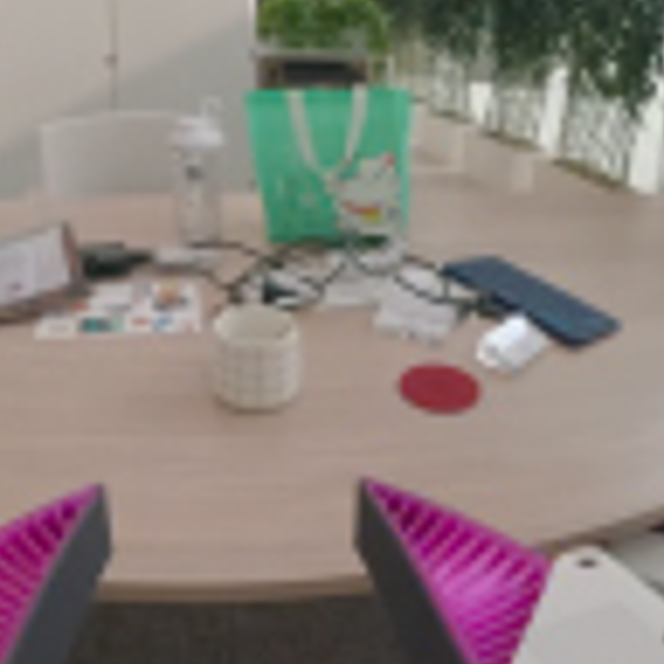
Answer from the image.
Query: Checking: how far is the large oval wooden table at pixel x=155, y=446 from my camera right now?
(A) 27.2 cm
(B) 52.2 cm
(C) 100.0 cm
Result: B
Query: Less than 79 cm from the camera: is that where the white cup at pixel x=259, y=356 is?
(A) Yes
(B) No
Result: A
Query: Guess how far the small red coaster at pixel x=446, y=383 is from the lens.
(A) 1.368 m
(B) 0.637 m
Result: B
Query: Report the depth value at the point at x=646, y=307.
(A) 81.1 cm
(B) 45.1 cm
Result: A
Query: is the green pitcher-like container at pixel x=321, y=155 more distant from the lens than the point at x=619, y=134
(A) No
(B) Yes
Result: A
